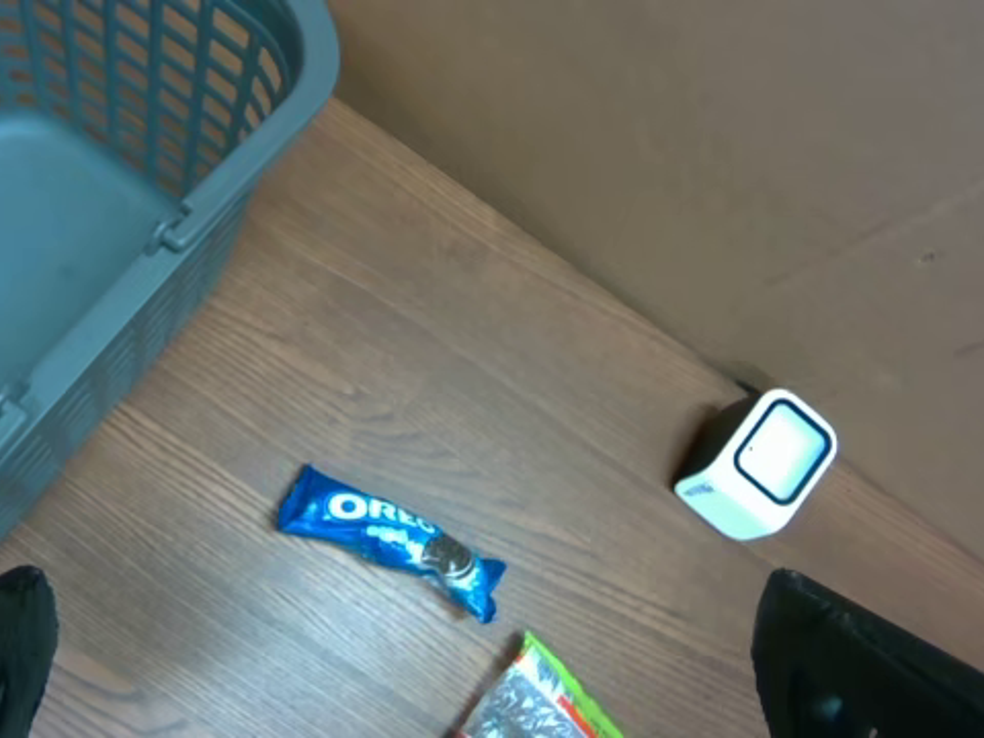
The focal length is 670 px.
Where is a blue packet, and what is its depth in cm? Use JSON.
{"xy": [333, 513], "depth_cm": 51.6}
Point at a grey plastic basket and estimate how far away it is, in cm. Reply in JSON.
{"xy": [9, 152], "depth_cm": 54.8}
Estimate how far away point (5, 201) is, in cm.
53.6
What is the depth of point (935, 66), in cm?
41.0
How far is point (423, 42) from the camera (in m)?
0.600
